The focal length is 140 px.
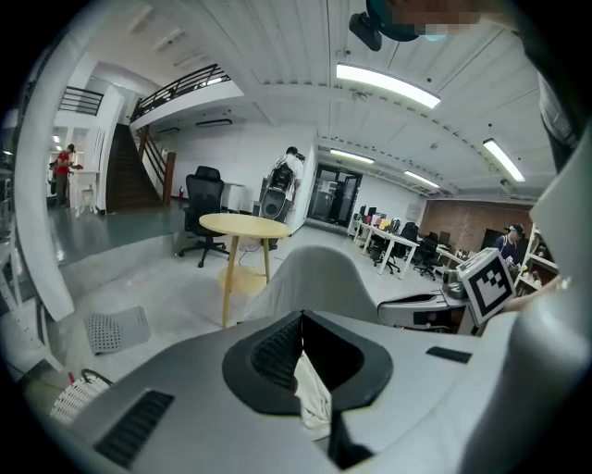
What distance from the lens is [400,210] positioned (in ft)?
14.480

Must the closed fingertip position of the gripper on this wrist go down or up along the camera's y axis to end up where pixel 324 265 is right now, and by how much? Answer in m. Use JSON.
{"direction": "down", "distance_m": 0.040}

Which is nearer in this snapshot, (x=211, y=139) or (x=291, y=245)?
(x=291, y=245)

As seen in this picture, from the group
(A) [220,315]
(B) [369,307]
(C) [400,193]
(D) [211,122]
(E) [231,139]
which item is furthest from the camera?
(C) [400,193]

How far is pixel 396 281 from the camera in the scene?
218.0 cm

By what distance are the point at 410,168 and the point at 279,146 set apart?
3.649 meters

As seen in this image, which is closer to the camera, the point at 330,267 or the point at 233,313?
the point at 330,267

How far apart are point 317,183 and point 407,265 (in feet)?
12.914

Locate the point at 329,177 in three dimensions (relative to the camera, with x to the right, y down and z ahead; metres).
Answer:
(1.139, -2.272, 4.788)

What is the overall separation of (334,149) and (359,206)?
7.488 ft

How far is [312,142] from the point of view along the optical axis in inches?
115.94

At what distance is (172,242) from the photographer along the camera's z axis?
1393 millimetres

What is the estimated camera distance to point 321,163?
470.5cm

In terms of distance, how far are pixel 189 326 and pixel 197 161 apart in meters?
4.555

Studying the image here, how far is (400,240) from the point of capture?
2126 millimetres

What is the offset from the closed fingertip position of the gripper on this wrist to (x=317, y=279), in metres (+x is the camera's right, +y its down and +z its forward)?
(0.061, 0.090, 0.381)

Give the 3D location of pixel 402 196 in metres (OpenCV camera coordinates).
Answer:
(3.811, -1.565, 4.302)

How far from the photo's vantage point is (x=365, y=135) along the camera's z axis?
2.622 metres

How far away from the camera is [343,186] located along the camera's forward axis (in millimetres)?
4762

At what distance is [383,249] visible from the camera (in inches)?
108.90

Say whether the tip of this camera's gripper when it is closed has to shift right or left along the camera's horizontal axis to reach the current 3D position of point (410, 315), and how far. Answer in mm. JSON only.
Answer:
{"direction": "right", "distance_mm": 146}

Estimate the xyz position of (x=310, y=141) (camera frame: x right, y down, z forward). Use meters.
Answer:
(0.276, -2.303, 2.871)

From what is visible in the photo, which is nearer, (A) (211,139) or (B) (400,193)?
(A) (211,139)

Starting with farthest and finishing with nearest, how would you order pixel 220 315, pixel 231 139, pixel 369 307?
pixel 231 139
pixel 220 315
pixel 369 307

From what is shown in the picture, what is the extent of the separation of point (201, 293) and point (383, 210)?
542.7 centimetres

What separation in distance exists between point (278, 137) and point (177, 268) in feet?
11.106

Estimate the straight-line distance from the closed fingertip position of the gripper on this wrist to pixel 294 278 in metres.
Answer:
0.364
